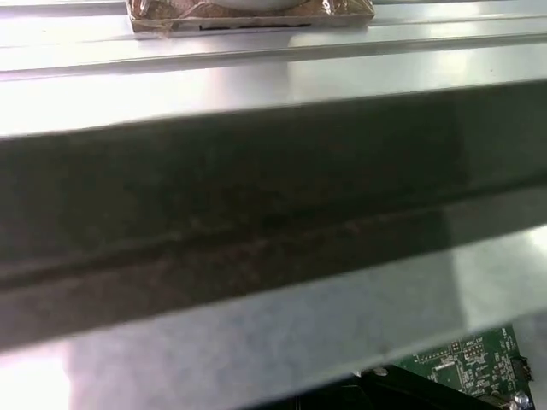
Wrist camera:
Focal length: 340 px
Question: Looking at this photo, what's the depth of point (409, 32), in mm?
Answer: I'd say 239 millimeters.

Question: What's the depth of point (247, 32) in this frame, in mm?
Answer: Roughly 212 millimeters from the viewpoint.

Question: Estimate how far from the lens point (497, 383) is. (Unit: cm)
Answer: Its depth is about 19.1 centimeters.

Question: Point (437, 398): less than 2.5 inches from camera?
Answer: No

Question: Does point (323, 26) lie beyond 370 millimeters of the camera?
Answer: No

